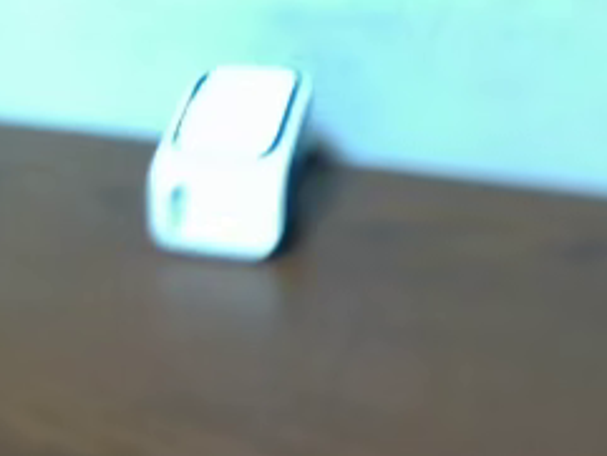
### In three-dimensional space, how far apart are the point at (525, 348) and the point at (409, 102)?
Just about 21.6 centimetres.

### Range to the point at (288, 238)?
Close to 55.1 centimetres.

### What distance is there between the point at (391, 207) and the point at (298, 374)?
My estimate is 19.4 centimetres.

### The point at (298, 374) — depth?
Somewhere near 42.9 centimetres.

### Estimate depth: the point at (409, 102).
59.7 centimetres.

### Q: distance between the point at (202, 278) and the point at (288, 238)?
It comes to 7.3 centimetres.

### Nearer to camera: the point at (391, 207), or the point at (525, 348)?
The point at (525, 348) is in front.

